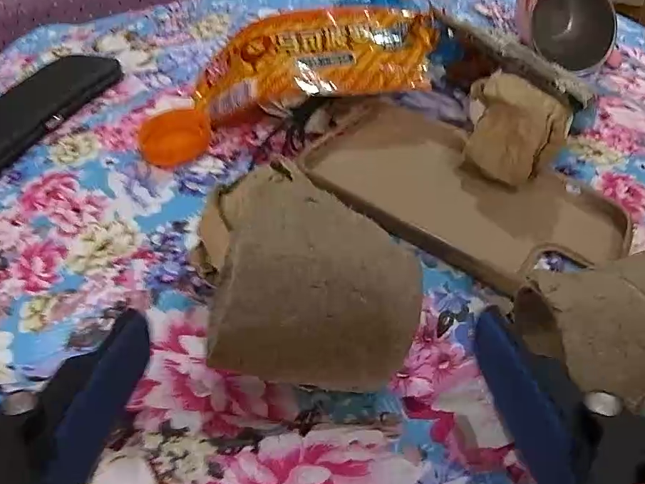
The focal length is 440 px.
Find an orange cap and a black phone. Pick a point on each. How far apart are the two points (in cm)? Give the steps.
Orange cap: at (174, 138), depth: about 22.4 cm
Black phone: at (25, 120), depth: about 24.3 cm
Difference across the image: about 11.7 cm
Depth difference = 24.3 - 22.4 = 1.9 cm
Total distance = sqrt(difference across the image^2 + depth difference^2) = sqrt(11.7^2 + 1.9^2) = 11.9 cm
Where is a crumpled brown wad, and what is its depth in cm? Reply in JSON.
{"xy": [517, 127], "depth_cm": 16.8}
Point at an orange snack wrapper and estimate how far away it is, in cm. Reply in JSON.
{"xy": [324, 63], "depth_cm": 22.4}
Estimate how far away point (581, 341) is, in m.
0.091
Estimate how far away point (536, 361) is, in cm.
8.2
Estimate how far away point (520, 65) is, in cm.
20.3
